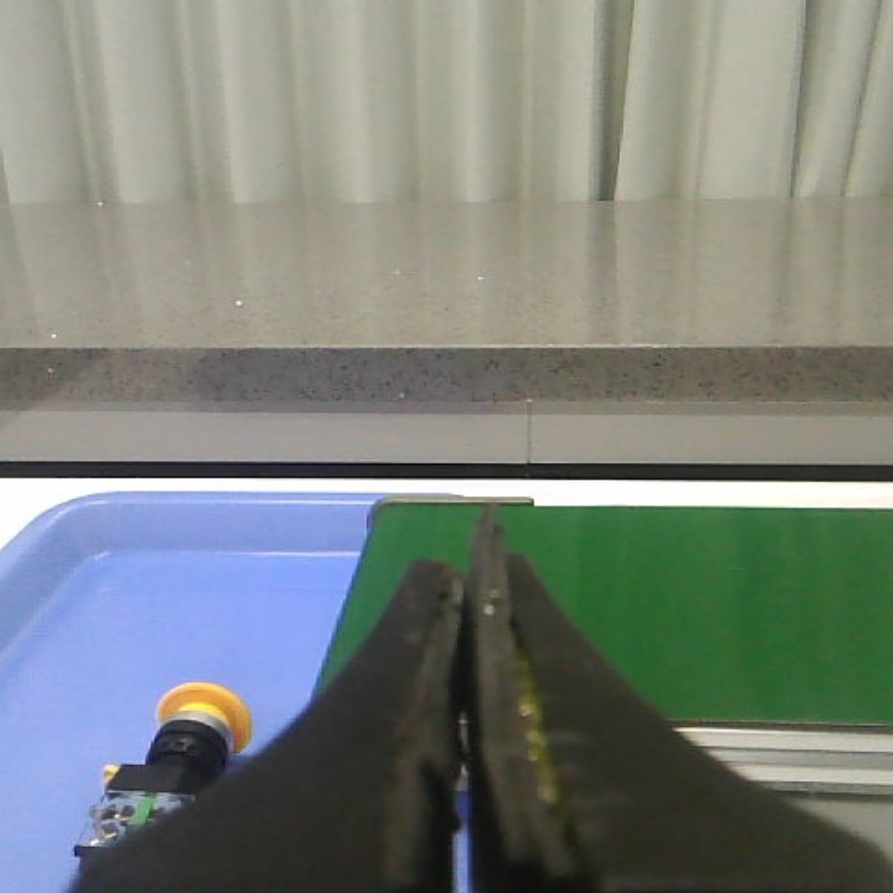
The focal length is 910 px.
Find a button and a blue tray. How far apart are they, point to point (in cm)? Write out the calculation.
Button: pixel (175, 745), depth ≈ 34.6 cm
Blue tray: pixel (36, 614), depth ≈ 48.0 cm
Offset across the image ≈ 11.6 cm
Depth offset = 48.0 − 34.6 = 13.4 cm
Total distance = √(offset across the image² + depth offset²) = √(11.6² + 13.4²) = 17.7 cm
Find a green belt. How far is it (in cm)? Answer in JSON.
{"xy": [761, 596], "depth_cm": 36.2}
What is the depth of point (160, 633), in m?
0.464
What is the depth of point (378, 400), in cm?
61.3
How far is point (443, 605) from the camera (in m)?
0.104
